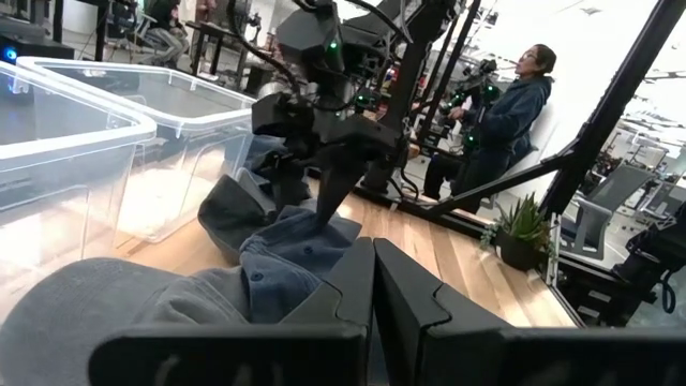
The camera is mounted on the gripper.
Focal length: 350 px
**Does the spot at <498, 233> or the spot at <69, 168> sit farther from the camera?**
The spot at <498, 233>.

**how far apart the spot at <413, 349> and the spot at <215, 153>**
0.438 m.

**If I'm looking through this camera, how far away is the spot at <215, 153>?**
0.456 m.

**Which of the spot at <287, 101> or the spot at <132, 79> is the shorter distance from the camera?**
The spot at <287, 101>.

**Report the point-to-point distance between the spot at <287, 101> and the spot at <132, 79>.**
0.291 m.

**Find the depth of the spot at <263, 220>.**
0.431 m.

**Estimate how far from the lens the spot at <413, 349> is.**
0.067 m.

